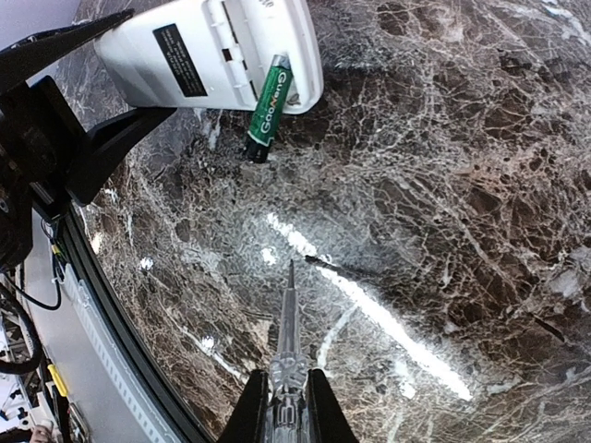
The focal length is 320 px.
What's the depth of the spot at pixel (367, 165) in this frame (centimetres)? Round it. 13cm
How far away does the spot at pixel (520, 51) sit from the point where this was shot (centimetres)? Round it. 9cm
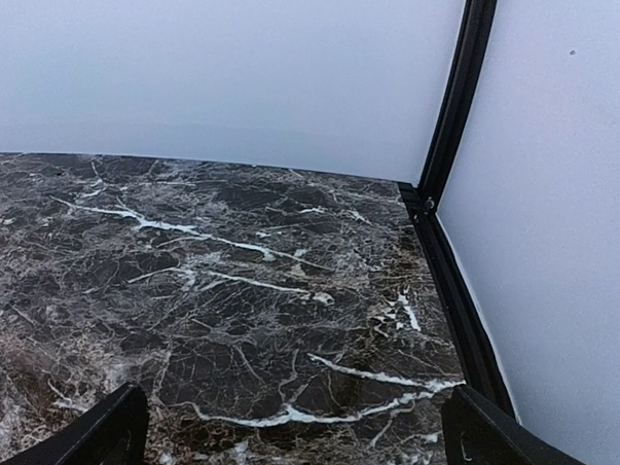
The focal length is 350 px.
What's the depth of the spot at pixel (247, 461) in this frame (centimetres)? Round it. 17cm
How far away does the spot at pixel (472, 157) sit from the point where this was shot (centimetres)? Round it. 40cm
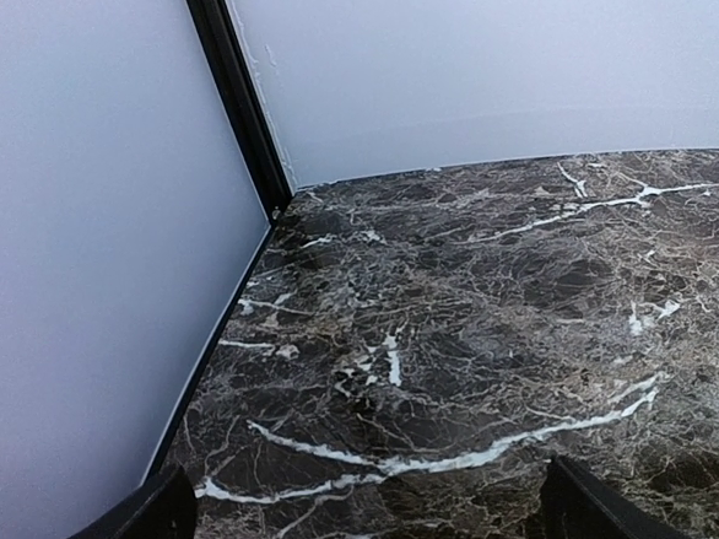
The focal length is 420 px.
What's the depth of the spot at pixel (215, 109) in this frame (centimetres)? Round it. 41cm
How far away does the spot at pixel (702, 402) sit from the point where this was shot (centimetres)? Round it. 16cm
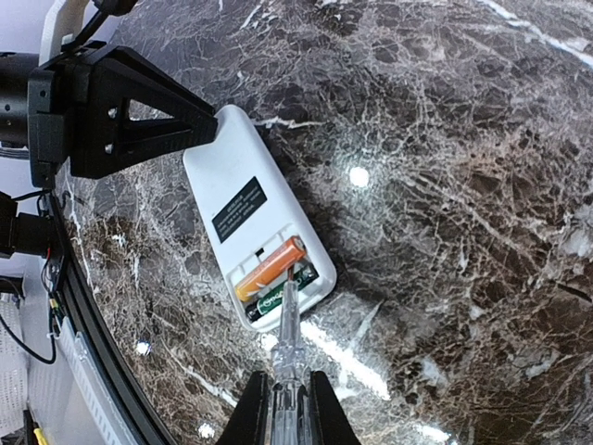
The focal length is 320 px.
What's the depth of the spot at pixel (373, 144) in this frame (centimetres)? Round it. 15cm
How far away does the spot at pixel (141, 202) sit from the point where this was shot (centimetres)? Round it. 26cm
